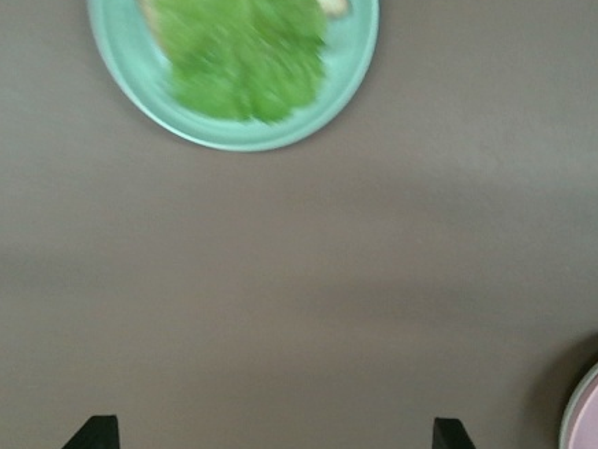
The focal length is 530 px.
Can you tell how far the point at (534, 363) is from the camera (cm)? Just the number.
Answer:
46.2
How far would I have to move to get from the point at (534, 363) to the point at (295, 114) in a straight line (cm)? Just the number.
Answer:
30.1
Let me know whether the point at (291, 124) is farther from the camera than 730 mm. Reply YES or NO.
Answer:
NO
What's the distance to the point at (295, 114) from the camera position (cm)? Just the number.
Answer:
40.4
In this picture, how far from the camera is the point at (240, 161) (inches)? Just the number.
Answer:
16.5
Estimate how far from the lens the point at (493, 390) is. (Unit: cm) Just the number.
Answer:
46.3
